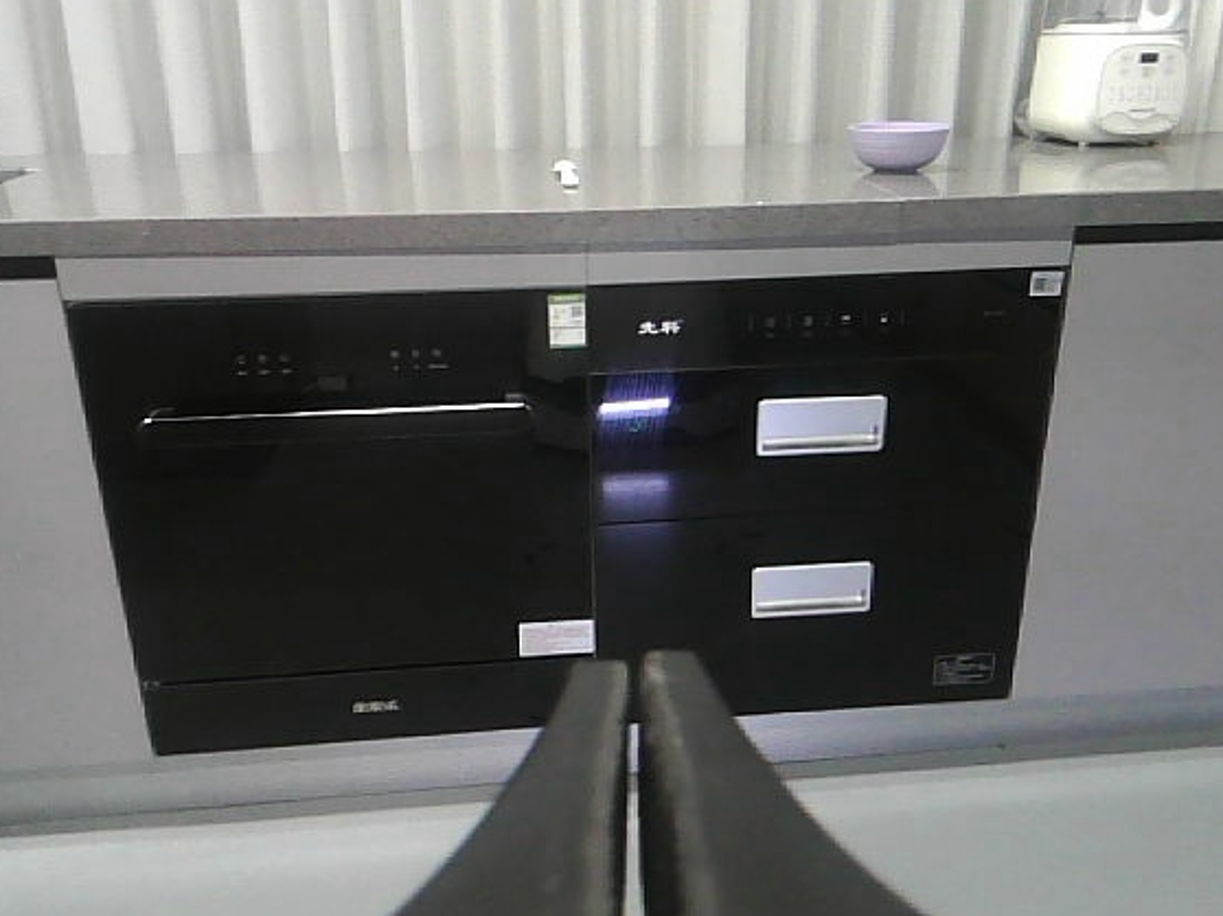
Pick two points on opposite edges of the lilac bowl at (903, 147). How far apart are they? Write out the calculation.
Physical size ≈ 11.6 cm
Edge pixels: (853, 147), (943, 147)
Apparent size = 943 - 853 = 90 px
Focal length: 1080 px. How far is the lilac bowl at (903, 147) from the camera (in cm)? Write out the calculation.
Distance = focal length · physical size / apparent size = 1080 · 11.6 / 90 = 139.2 cm
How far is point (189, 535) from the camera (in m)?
1.331
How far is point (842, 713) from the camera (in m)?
1.558
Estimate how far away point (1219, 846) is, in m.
1.433
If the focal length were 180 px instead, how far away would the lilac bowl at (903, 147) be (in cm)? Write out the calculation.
Distance = focal length · physical size / apparent size = 180 · 11.6 / 90 = 23.2 cm
